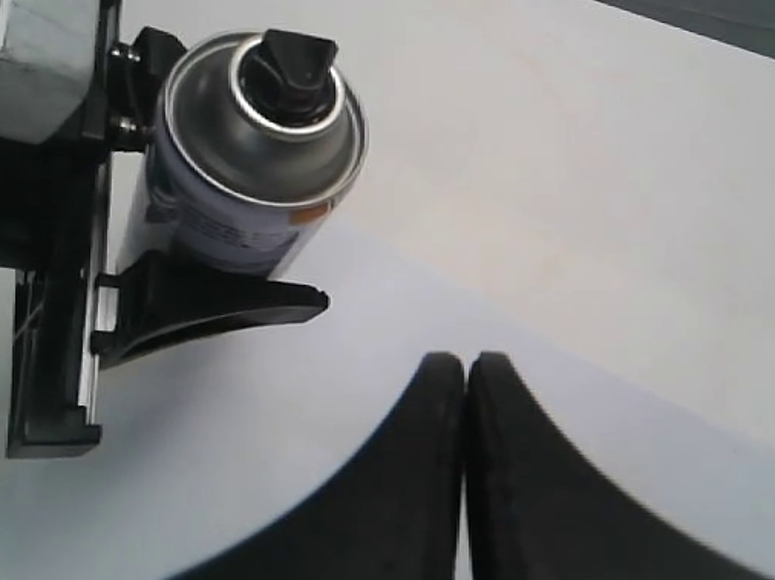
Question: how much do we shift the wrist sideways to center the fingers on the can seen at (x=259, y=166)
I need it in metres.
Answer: Left: 0.053 metres.

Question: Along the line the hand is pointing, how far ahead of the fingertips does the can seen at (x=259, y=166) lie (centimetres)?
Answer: Around 9.7 centimetres.

